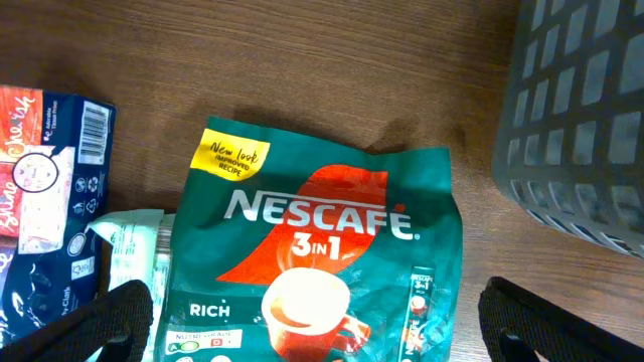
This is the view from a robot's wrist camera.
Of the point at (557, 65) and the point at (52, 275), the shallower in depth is the point at (557, 65).
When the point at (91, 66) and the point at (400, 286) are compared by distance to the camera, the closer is the point at (400, 286).
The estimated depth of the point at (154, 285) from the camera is 24.0 centimetres.
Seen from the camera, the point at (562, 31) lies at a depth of 19.7 centimetres.
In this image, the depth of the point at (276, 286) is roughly 21.1 centimetres.
